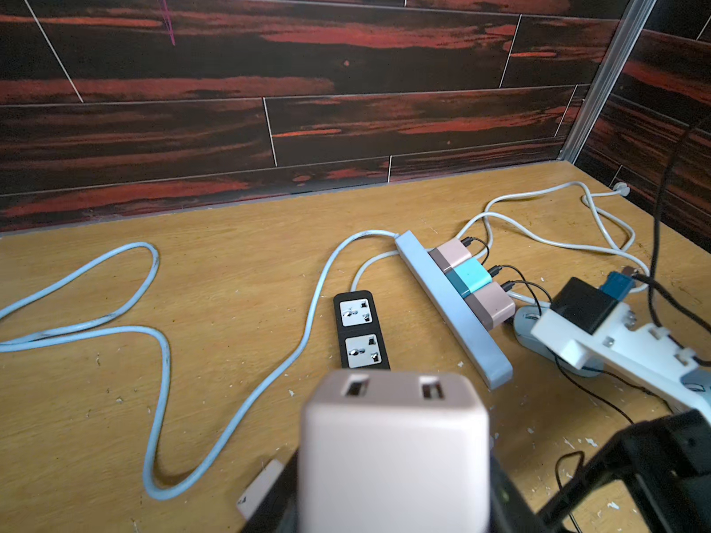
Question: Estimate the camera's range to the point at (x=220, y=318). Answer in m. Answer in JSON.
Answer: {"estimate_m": 0.385}

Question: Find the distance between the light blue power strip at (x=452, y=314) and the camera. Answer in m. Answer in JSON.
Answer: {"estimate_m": 0.331}

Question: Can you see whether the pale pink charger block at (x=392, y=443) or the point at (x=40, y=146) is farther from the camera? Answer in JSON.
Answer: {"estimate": "point at (x=40, y=146)"}

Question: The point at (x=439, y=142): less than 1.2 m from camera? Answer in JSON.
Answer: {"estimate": true}

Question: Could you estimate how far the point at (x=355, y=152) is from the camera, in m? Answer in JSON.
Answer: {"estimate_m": 0.578}

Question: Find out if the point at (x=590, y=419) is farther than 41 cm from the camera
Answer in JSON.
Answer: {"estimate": false}

